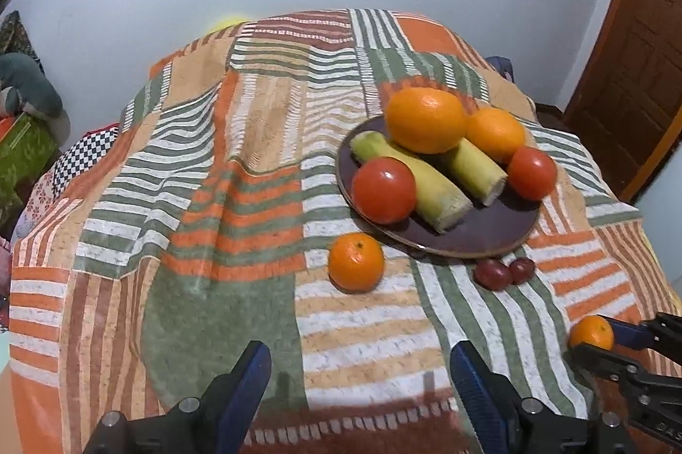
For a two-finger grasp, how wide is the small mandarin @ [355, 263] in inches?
Approx. 1.4 inches.

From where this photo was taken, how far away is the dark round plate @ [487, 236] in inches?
Approx. 8.8 inches.

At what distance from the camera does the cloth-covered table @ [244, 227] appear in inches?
Approx. 8.9 inches.

